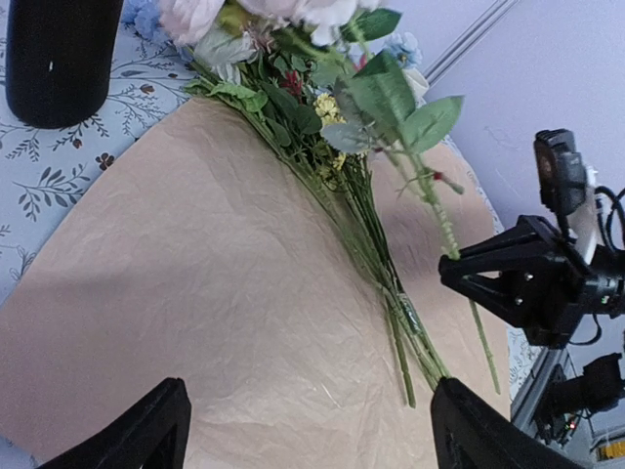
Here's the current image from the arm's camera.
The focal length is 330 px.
Suppose a pointer is wrongly resting on the black vase instead of the green leaf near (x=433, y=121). To fix it, should it slide left or right in the picture? -> Right
Were the green leaf moved across to the gripper's other side, would it appear right of the gripper in the image? -> No
Would a small rightward step of the gripper, as seen by the wrist camera, shrink its side-to-side gap to the black vase? -> No
